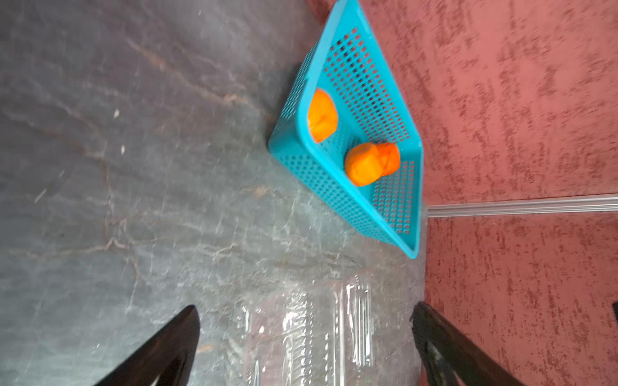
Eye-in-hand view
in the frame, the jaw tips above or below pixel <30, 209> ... below
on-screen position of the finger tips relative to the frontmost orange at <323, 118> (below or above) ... below
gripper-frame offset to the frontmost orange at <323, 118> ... right: 2.4 cm, up: 3.4 cm, forward: 26.5 cm
